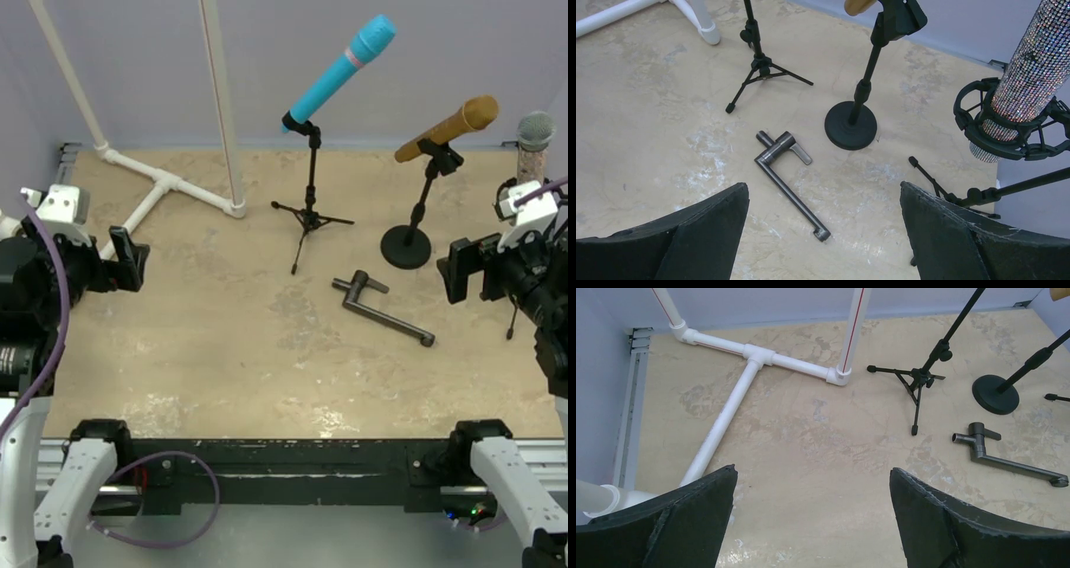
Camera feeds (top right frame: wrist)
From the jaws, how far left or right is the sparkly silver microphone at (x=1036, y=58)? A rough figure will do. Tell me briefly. It's 0.15 m right.
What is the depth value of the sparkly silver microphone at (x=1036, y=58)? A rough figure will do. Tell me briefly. The camera is 0.17 m from the sparkly silver microphone at (x=1036, y=58).
